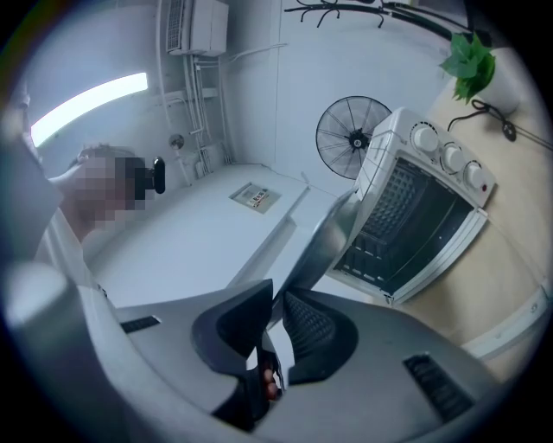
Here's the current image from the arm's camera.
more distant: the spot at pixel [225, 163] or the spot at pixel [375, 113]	The spot at pixel [225, 163]
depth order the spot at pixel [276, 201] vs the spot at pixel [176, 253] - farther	The spot at pixel [276, 201]
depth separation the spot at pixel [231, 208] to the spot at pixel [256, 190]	1 foot
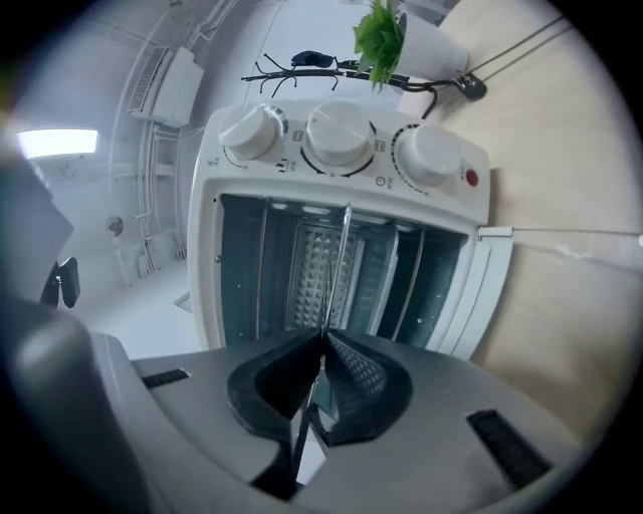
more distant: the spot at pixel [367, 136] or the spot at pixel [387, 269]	The spot at pixel [387, 269]
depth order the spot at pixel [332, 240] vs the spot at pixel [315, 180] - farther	The spot at pixel [332, 240]
